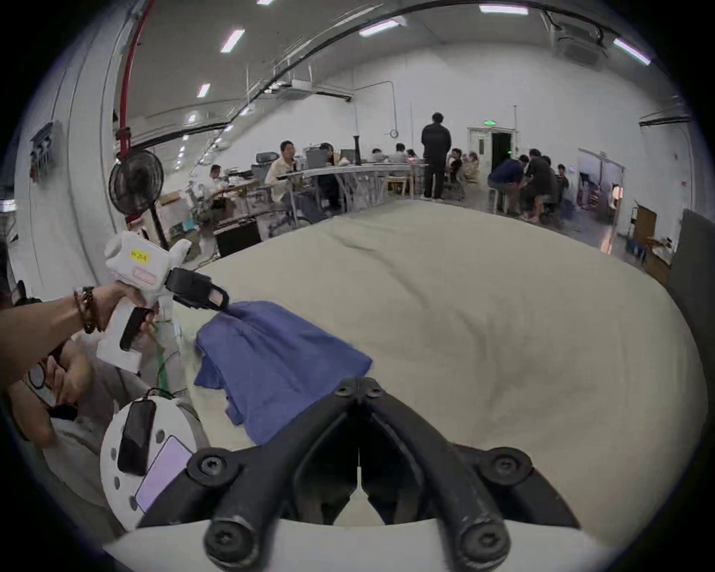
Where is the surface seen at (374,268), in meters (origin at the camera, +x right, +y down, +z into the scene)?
(0.041, -0.045, 0.530)

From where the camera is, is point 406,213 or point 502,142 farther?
point 502,142

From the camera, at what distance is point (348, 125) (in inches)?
281.22

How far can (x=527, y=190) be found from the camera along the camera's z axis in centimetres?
250.5

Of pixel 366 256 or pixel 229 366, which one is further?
pixel 366 256

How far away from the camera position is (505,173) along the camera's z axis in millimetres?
2676

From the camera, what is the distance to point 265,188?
216.3cm

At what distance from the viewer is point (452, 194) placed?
13.544 ft

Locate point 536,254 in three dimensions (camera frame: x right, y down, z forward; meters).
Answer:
(0.631, -0.113, 0.568)

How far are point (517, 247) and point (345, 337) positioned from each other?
27.37 inches

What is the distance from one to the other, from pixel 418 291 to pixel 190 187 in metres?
4.254

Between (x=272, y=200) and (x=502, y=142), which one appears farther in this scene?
(x=502, y=142)

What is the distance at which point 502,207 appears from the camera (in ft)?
10.663

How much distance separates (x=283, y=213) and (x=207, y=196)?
188.1cm

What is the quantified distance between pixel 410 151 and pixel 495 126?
9.131 ft

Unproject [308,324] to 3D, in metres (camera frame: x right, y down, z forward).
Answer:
(-0.080, 0.063, 0.340)

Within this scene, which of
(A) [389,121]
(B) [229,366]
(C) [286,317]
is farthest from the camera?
(A) [389,121]

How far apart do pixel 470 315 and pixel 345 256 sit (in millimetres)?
379

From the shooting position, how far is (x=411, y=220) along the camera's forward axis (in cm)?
90.5

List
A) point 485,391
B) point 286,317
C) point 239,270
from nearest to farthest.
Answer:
point 485,391 < point 286,317 < point 239,270

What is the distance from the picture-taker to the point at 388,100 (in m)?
5.648

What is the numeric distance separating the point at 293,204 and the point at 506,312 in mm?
2330

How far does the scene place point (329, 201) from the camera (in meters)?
2.708
